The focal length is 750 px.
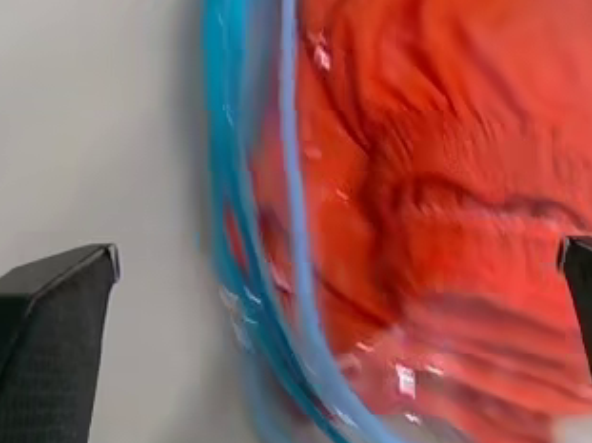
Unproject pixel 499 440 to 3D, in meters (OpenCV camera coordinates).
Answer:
(0.048, 0.051, 0.176)

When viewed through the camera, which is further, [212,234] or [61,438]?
[212,234]

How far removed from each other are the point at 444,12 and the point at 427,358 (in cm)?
9.2

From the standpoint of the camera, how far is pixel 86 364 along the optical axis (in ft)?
0.304

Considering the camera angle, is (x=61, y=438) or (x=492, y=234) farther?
(x=492, y=234)

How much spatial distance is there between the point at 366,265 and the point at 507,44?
73mm

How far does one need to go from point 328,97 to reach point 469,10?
48mm

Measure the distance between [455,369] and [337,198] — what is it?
49 millimetres

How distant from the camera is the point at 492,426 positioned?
176mm

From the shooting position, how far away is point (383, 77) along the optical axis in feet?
0.620

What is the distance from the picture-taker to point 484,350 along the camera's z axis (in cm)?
17.3

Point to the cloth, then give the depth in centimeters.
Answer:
(474,166), 18.0 centimeters

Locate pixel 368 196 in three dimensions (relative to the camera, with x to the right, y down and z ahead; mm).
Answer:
(18, -6, 183)

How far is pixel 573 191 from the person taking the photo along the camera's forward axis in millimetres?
189

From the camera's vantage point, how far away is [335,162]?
0.184m

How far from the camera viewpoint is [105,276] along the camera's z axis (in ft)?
0.338

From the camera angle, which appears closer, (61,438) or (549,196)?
(61,438)

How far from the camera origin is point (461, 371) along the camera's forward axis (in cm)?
17.3
